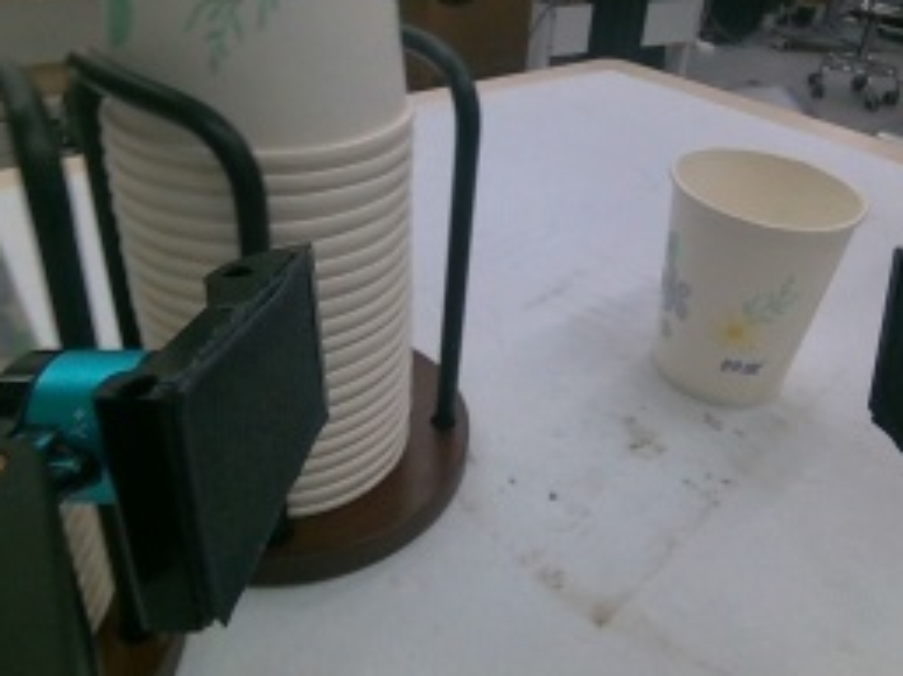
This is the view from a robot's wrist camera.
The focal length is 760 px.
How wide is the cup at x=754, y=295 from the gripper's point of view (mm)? 58 millimetres
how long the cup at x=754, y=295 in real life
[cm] 9.8 centimetres
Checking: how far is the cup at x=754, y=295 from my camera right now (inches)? 10.2 inches
